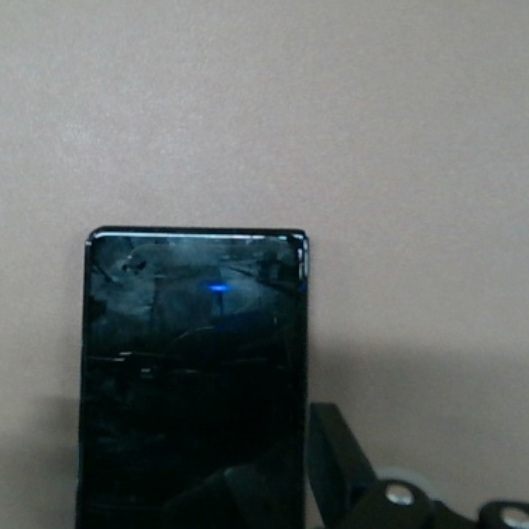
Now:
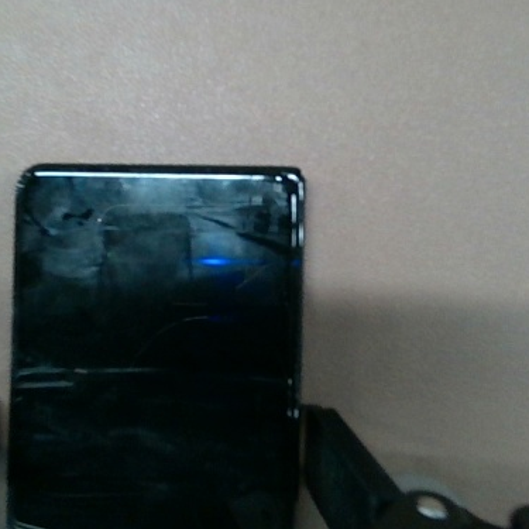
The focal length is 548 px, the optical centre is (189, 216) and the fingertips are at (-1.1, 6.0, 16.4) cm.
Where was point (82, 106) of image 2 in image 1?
[134, 180]
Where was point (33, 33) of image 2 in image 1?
[96, 123]
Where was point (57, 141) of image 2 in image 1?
[114, 207]
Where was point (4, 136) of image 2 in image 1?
[73, 202]
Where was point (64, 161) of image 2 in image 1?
[121, 224]
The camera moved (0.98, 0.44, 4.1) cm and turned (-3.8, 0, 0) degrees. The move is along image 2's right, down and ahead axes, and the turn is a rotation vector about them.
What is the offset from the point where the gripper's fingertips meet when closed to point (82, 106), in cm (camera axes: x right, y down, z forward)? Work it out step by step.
Match in image 1: (134, 180)
Lens distortion: small
With the camera's turn undone = (134, 180) rotated by (3.8, 0, 0) degrees = (134, 143)
Shift in x = 134 − 82 = 52 px
Pixels from centre = 134 − 189 = -55 px
Depth = (focal length × move right − pixels from centre × move ahead) / shift = (548 × 0.98 − (-55) × 4.1) / 52 = (537.04 − (-225.5)) / 52 = 762.54 / 52 = 14.7 cm
Right of the camera = (x − centre x) × depth / focal length = (82 − 189) × 14.7 / 548 = -2.9 cm
Down from the camera = (y − centre y) × depth / focal length = (106 − 216) × 14.7 / 548 = -3.0 cm
From the fingertips = (right, down, depth) − fingertips = (-2.9, -3.0, 14.7) − (-1.1, 6.0, 16.4) = (-1.8, -9.0, -1.7) cm
Between the fingers? no
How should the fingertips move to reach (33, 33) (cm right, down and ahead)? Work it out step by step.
Match in image 1: (96, 123)
Lens distortion: small
With the camera's turn undone = (96, 123) rotated by (3.8, 0, 0) degrees = (95, 85)
Shift in x = 95 − 33 = 62 px
Pixels from centre = 95 − 189 = -94 px
Depth = (focal length × move right − pixels from centre × move ahead) / shift = (548 × 0.98 − (-94) × 4.1) / 62 = (537.04 − (-385.4)) / 62 = 922.44 / 62 = 14.9 cm
Right of the camera = (x − centre x) × depth / focal length = (33 − 189) × 14.9 / 548 = -4.2 cm
Down from the camera = (y − centre y) × depth / focal length = (33 − 216) × 14.9 / 548 = -5.0 cm
From the fingertips = (right, down, depth) − fingertips = (-4.2, -5.0, 14.9) − (-1.1, 6.0, 16.4) = (-3.1, -11.0, -1.5) cm
Between the fingers? no
